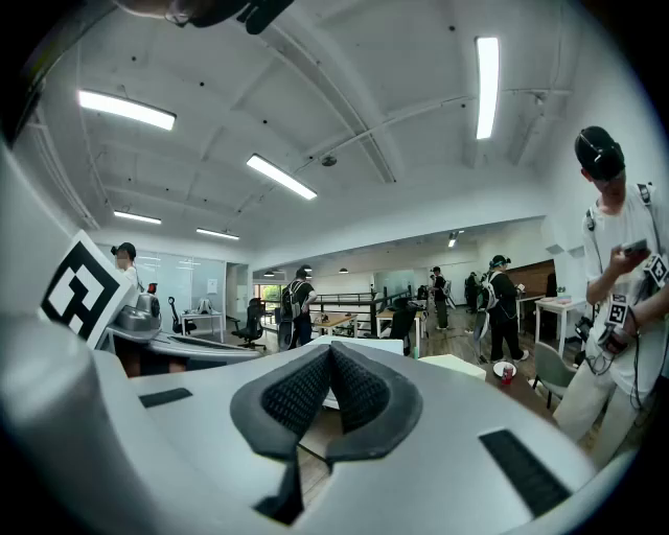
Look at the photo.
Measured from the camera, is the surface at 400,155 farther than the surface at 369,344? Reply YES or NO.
YES
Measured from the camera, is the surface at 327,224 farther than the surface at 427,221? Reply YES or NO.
YES
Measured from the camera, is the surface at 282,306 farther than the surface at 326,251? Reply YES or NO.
NO
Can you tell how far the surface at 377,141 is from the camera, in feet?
6.5 ft
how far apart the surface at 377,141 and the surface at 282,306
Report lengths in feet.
9.4 ft
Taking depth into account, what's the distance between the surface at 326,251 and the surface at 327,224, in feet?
2.2 ft
